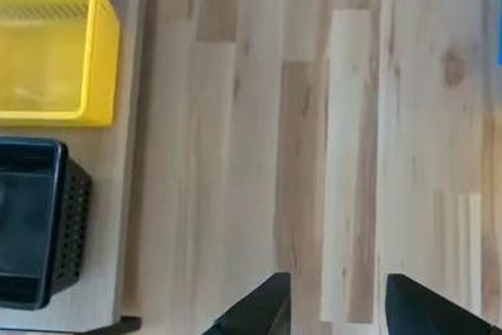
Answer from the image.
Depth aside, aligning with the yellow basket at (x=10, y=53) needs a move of 27.4 cm to the left and 7.5 cm up.
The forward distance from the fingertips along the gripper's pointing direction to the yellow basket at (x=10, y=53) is 28.7 cm.
